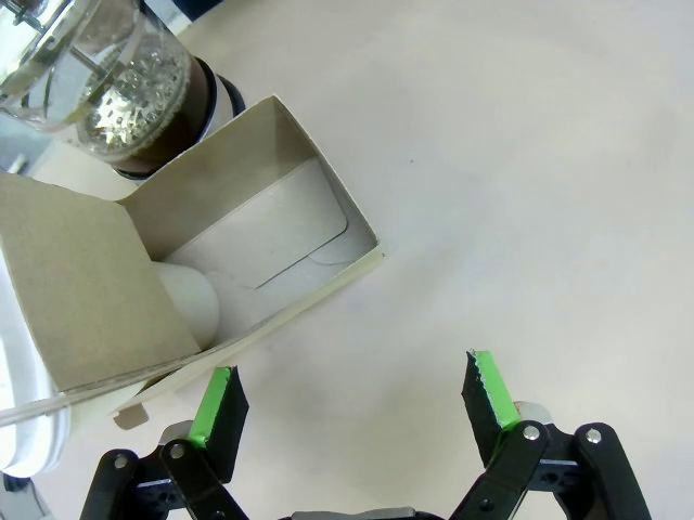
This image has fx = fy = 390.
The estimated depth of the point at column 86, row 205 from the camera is 0.138 metres.
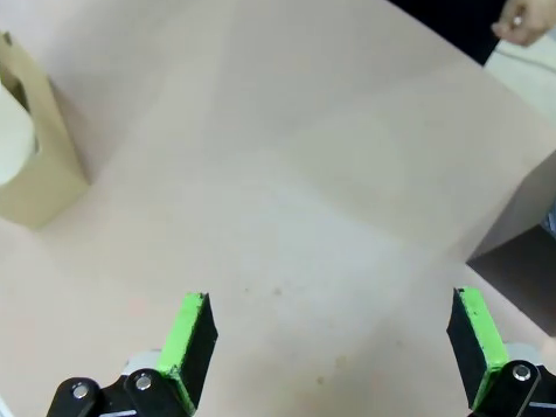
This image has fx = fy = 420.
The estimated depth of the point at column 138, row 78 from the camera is 0.430 metres.
